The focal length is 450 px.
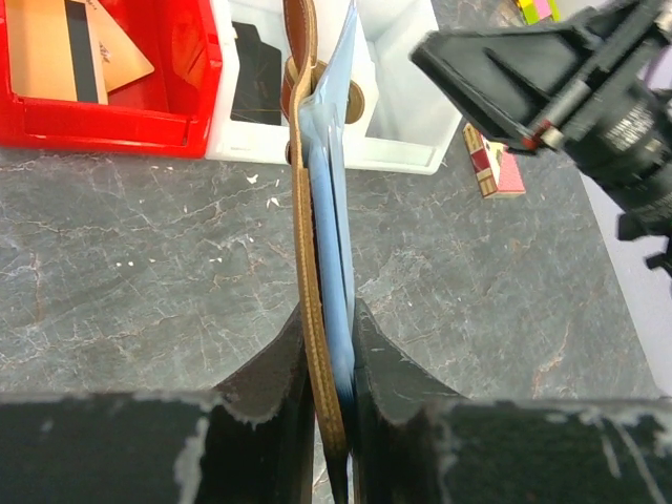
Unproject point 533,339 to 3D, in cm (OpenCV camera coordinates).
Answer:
(23.1, 10.2, 52.6)

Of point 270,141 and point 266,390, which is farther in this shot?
point 270,141

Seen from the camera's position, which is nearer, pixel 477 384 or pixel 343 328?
pixel 343 328

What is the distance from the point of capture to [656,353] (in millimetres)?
699

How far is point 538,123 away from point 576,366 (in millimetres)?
420

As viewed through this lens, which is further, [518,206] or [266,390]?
[518,206]

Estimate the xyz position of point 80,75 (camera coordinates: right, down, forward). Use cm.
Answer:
(-17.0, -11.8, 30.2)

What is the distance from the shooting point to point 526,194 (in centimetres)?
61.5

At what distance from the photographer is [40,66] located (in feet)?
0.95

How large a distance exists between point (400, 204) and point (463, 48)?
0.21 meters

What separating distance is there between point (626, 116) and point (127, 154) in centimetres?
31.8

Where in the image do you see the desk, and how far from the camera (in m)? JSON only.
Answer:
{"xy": [97, 263], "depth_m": 0.283}

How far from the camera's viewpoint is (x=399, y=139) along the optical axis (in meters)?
0.47

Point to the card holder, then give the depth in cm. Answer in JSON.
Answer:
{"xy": [317, 210], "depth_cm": 10.1}

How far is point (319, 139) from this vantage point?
107mm

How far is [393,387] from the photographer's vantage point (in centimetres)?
7.9

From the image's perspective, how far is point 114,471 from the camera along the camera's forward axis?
0.101ft

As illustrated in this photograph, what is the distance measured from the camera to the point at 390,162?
0.42 m

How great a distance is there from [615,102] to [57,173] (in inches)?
13.36
